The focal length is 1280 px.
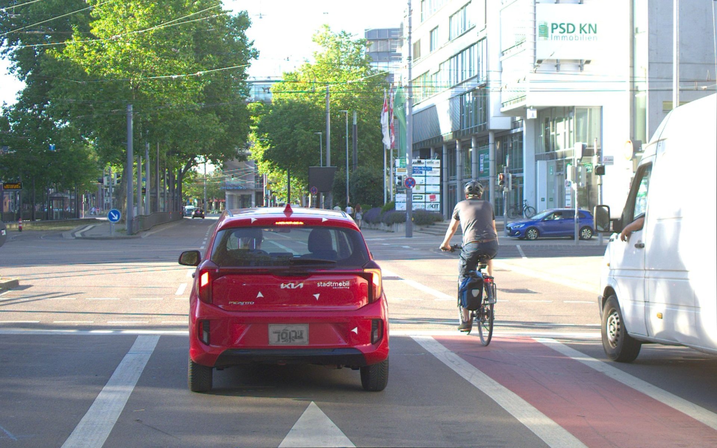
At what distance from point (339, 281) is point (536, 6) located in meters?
64.1

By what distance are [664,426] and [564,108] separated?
227 ft

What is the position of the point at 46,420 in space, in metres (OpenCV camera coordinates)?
(-2.14, 1.39, 8.87)

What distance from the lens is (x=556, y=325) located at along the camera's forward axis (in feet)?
54.2

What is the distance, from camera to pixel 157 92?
71496 millimetres

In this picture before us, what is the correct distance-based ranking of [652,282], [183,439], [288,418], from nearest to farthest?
[183,439]
[288,418]
[652,282]

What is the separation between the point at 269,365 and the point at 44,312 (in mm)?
8011

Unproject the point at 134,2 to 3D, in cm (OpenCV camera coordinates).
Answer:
(-1181, -1146, 6804)

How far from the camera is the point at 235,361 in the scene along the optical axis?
9856mm

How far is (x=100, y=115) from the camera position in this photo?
6889 cm

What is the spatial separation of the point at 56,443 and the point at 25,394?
6.96 feet

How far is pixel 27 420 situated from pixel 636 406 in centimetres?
453

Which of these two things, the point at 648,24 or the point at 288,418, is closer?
the point at 288,418

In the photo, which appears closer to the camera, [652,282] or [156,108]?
[652,282]

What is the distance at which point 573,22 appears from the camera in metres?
71.2

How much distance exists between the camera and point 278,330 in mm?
9868

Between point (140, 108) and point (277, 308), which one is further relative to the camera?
point (140, 108)

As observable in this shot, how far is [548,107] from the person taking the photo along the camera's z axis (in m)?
71.5

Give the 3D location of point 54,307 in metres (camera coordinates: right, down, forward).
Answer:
(-4.23, 1.23, 17.96)

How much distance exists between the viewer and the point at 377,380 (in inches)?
400

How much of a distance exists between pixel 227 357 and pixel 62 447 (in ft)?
6.75

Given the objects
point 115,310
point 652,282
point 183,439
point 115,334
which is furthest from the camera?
point 115,310

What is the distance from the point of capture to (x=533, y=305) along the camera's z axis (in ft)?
65.0
